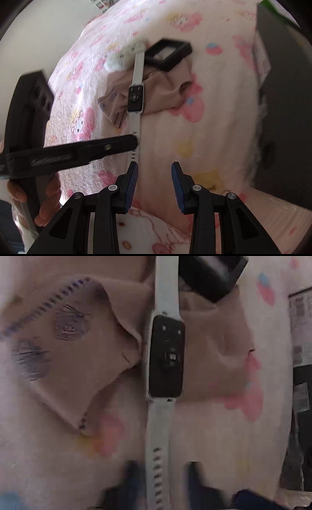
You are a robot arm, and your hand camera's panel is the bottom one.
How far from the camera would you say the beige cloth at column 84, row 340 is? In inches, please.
3.6
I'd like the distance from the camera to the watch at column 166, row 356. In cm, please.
11.0
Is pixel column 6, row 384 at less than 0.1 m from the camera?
yep
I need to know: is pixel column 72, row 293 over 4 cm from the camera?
yep
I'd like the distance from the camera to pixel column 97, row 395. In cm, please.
9.7
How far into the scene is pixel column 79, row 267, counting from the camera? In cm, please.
9.4
